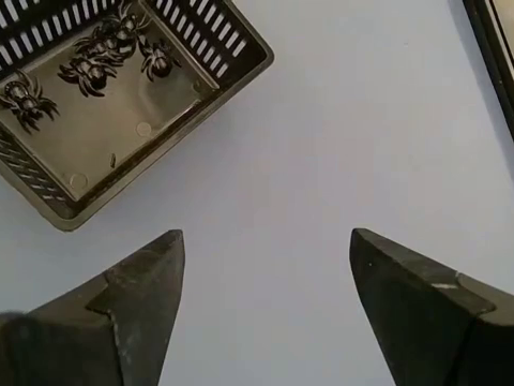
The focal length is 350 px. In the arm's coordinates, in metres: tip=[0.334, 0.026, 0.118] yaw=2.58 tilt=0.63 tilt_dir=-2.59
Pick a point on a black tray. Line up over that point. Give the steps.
Black tray: at (88, 98)
Spot straight below the gripper: (191, 258)
Error right in the image ~ -0.070 m
Error up in the image ~ 0.099 m
Image right, in the arm's axes = (cos(yaw), sin(yaw)) = (cos(2.58), sin(2.58)) = (-0.846, 0.533)
Image up, in the arm's axes = (-sin(yaw), cos(yaw)) = (-0.533, -0.846)
Move = error right * image right + error up * image up = -0.070 * (-0.846, 0.533) + 0.099 * (-0.533, -0.846) = (0.006, -0.121) m
Goal = tip + move = (0.334, 0.026) + (0.006, -0.121) = (0.340, -0.095) m
Distance to move = sqrt(0.006**2 + (-0.121)**2) = 0.121 m
Lined up before moving (within 0.02 m)? 0.121 >= 0.02, so no
